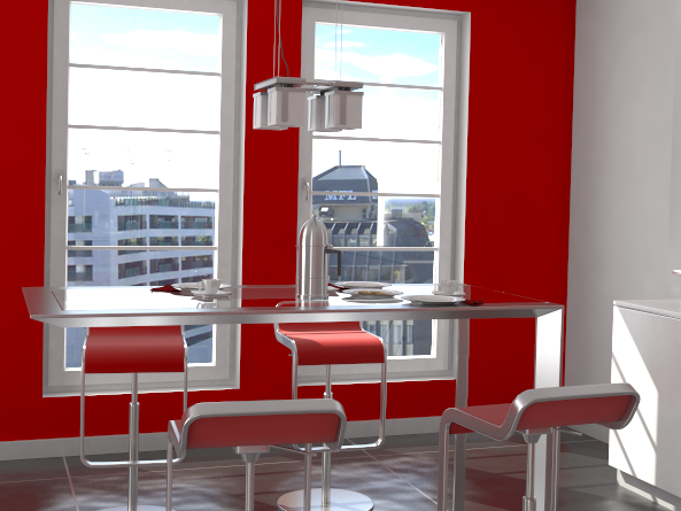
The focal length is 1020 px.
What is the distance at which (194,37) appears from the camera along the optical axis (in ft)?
17.6

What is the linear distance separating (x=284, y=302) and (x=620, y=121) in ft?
9.73

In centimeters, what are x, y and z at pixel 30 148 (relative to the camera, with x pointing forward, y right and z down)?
(504, -152, -53)

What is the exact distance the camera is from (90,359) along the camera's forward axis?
12.9 ft

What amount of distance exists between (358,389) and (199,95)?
1828 mm

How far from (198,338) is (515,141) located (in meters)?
2.13

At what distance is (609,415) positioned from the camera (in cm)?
284

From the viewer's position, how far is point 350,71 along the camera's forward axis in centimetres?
567

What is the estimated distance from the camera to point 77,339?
529cm

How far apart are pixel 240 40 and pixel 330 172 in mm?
870

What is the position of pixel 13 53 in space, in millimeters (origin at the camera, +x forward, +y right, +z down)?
(4979, -1595, -986)

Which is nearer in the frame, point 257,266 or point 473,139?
point 257,266

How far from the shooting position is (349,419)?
224 inches

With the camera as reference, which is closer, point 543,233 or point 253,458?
point 253,458

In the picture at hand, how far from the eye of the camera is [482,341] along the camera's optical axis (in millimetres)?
5910

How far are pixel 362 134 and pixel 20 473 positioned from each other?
8.22ft

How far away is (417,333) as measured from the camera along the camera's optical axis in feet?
19.4

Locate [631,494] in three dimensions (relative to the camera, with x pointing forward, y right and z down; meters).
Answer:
(4.70, 1.34, 1.10)

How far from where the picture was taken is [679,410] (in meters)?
4.34

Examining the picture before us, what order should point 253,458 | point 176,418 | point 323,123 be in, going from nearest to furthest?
point 253,458 → point 323,123 → point 176,418

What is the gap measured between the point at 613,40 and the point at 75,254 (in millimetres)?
3135

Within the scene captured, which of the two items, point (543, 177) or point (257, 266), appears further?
point (543, 177)

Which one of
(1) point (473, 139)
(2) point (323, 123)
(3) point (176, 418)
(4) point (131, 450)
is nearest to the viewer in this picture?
(2) point (323, 123)
